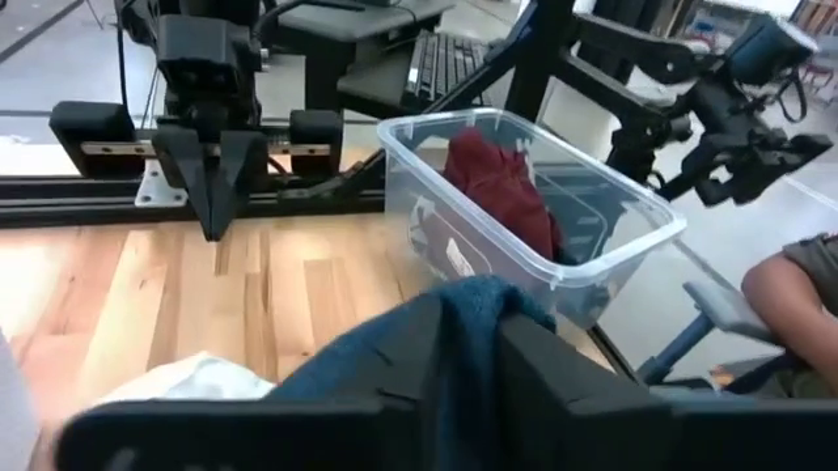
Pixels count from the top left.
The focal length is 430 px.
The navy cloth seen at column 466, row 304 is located 0.021 meters from the end effector's fingertips.
